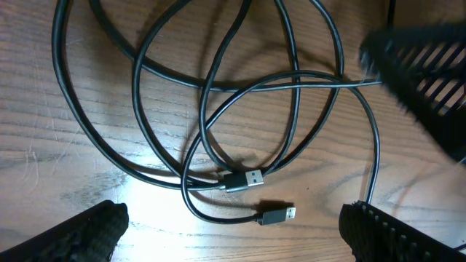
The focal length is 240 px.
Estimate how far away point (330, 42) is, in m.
0.187
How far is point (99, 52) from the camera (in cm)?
14.0
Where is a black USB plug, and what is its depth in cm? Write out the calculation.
Location: (238, 181)
Opposite edges: (223, 182), (262, 176)
Size in the image = sqrt((262 - 223)^2 + (182 - 176)^2) = 39 px
Real size ≈ 3.1 cm
Distance from the camera = focal length * real size / size in the image = 240 * 3.1 / 39 = 19.1 cm
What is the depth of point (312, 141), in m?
0.214
